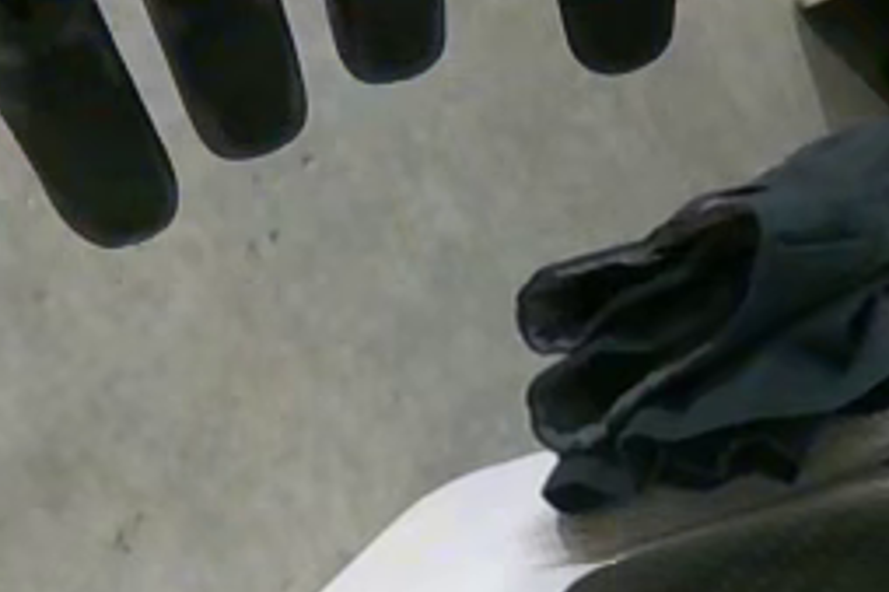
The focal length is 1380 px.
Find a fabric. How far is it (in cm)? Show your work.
Location: (831, 296)
Edges: (758, 182), (830, 479)
Size in the image = √((830 - 758)² + (479 - 182)²) = 306 px
Physical size ≈ 13.0 cm
Distance = focal length × physical size / size in the image = 1380 × 13.0 / 306 = 58.6 cm
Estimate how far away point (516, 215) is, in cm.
116.4
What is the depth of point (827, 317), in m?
0.568
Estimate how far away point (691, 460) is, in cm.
61.1
